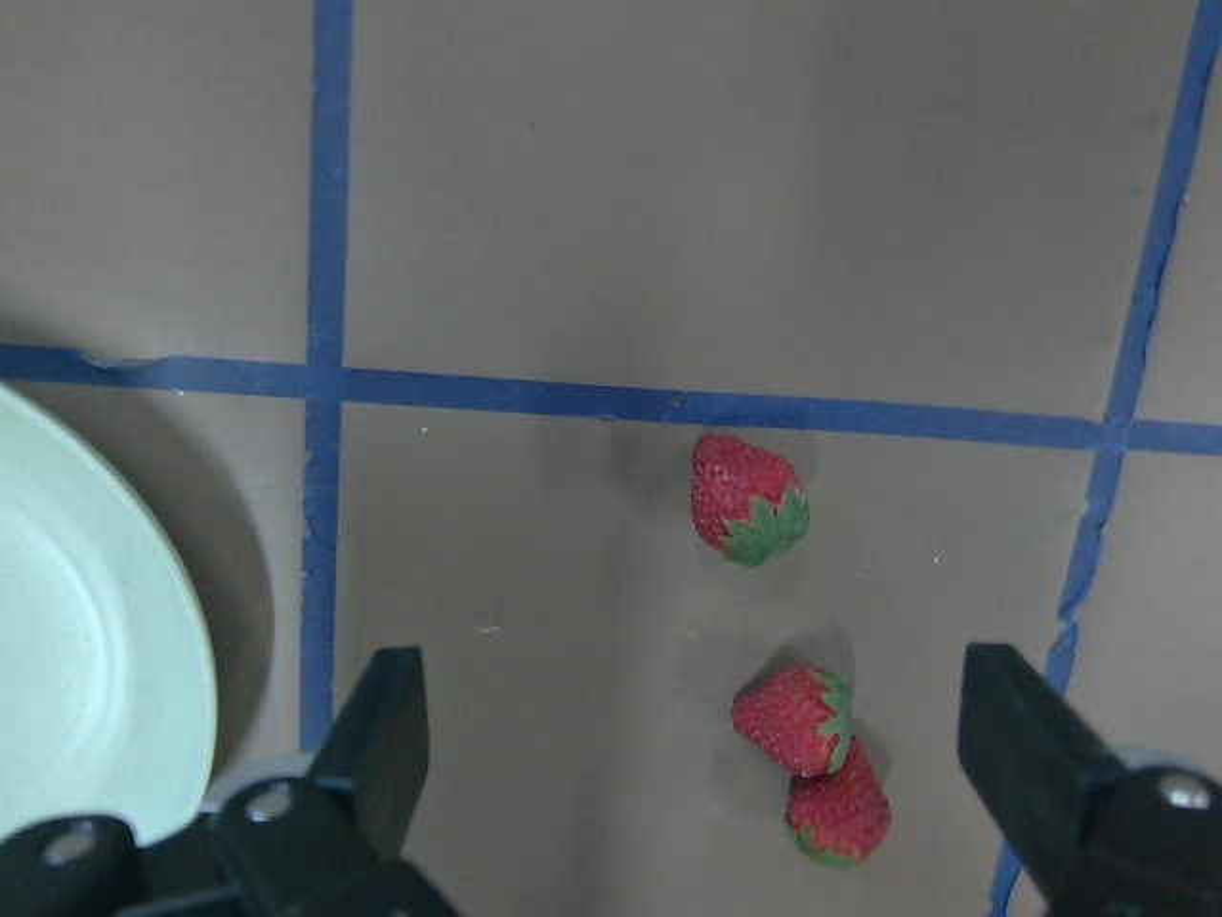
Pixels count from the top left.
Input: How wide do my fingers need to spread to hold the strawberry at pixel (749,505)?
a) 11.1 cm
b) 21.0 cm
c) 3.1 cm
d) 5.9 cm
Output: c
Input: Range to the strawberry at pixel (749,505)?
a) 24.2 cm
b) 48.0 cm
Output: a
